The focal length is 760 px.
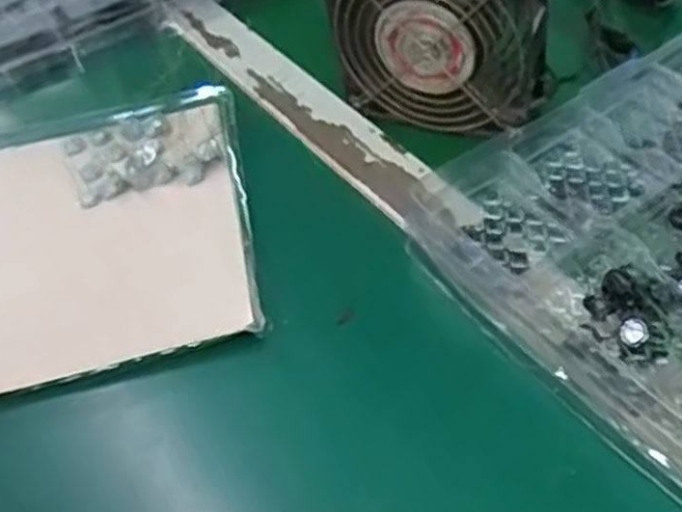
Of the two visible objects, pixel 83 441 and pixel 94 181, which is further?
pixel 94 181

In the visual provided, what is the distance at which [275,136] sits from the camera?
1.581ft

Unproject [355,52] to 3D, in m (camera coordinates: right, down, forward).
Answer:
(0.009, -0.124, 0.470)

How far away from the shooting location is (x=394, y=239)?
40.8cm

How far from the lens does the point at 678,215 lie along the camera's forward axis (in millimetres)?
365

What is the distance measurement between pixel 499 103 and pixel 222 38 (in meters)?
0.233

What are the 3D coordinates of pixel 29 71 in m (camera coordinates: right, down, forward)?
(-0.218, -0.129, 0.556)

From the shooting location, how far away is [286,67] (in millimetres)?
519

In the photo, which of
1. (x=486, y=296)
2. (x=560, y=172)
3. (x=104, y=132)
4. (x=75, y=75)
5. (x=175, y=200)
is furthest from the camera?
(x=75, y=75)

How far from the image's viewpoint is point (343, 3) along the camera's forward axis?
0.442 meters

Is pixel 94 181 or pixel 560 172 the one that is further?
pixel 94 181

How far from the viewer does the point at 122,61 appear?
0.548 metres

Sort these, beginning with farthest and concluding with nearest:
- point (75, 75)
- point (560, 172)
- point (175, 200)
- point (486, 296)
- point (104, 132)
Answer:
point (75, 75) → point (104, 132) → point (175, 200) → point (560, 172) → point (486, 296)

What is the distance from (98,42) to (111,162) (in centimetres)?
14.0

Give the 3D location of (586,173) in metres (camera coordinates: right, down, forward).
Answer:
(0.131, -0.044, 0.400)

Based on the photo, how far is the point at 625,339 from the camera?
31.3cm

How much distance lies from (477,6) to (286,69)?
158mm

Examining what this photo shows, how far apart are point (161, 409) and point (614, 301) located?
22.2 centimetres

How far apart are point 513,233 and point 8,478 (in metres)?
0.273

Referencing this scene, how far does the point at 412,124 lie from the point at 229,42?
6.45 inches

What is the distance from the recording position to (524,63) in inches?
16.08

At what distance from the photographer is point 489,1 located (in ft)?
1.309
